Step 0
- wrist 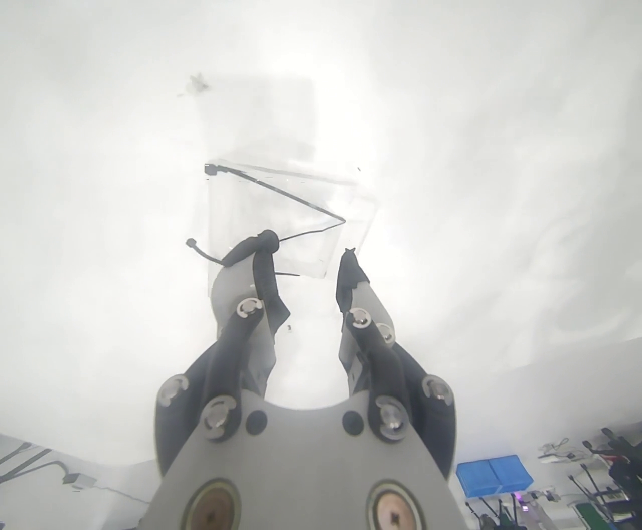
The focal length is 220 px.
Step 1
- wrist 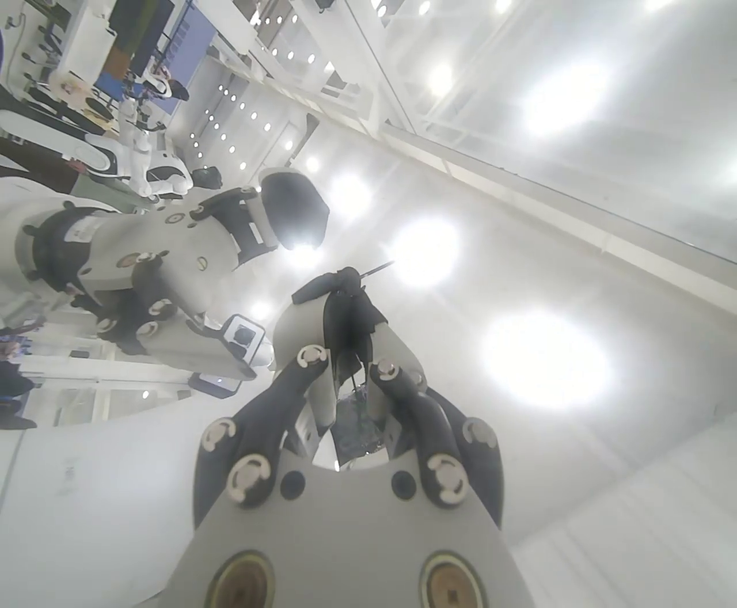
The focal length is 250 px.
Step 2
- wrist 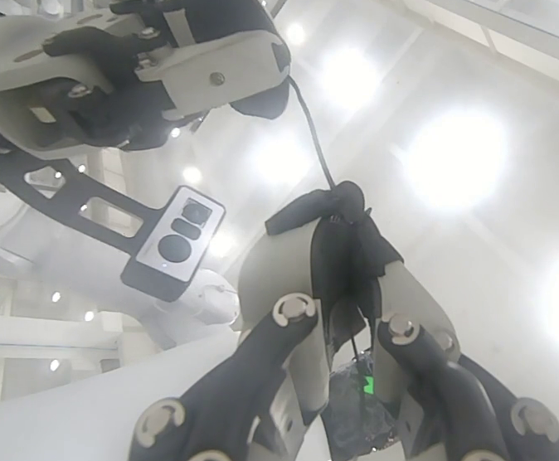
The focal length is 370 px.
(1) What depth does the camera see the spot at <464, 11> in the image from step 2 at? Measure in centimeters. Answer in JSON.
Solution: {"result_cm": 371.7}
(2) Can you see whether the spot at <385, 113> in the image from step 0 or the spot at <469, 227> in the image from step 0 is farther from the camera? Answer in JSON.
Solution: {"result": "spot at <469, 227> in the image from step 0"}
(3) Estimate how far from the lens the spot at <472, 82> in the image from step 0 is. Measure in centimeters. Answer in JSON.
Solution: {"result_cm": 13.3}
